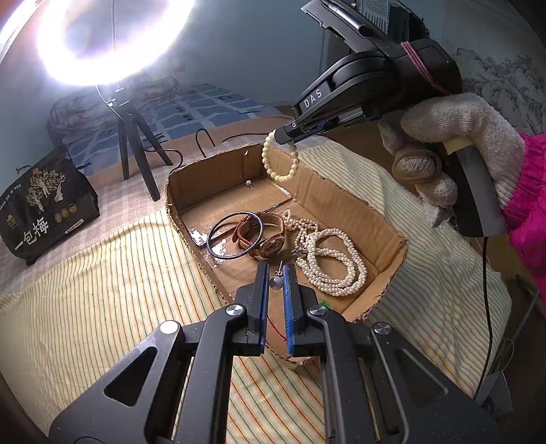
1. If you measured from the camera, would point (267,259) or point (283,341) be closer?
point (283,341)
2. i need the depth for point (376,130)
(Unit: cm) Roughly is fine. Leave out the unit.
151
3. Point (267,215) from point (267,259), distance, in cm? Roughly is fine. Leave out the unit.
6
